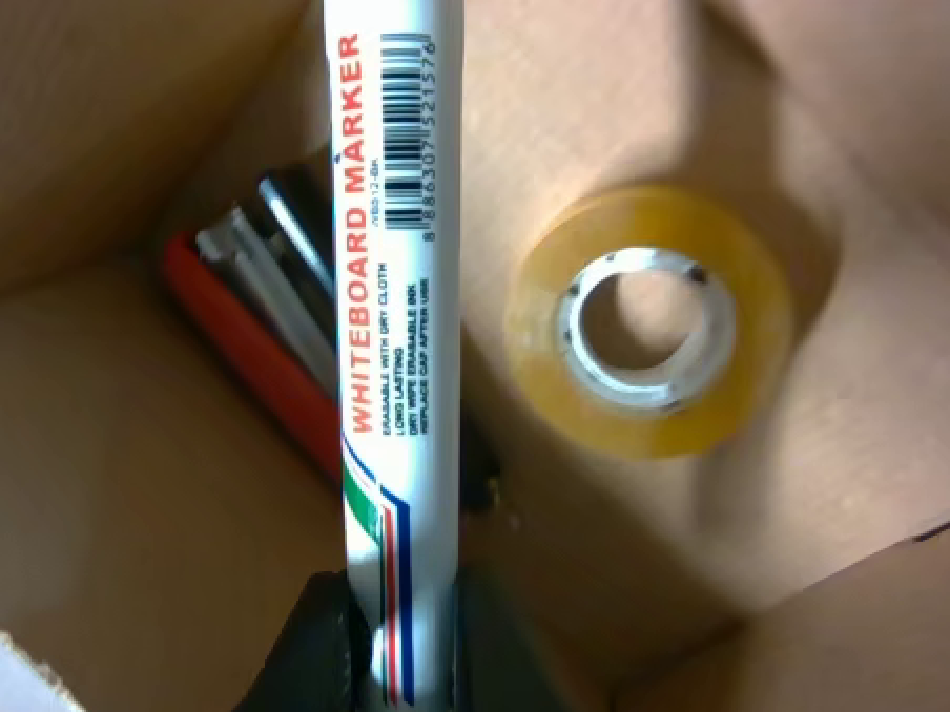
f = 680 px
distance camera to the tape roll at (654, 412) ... 14.5 centimeters.
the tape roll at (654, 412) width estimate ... 5.5 centimeters.
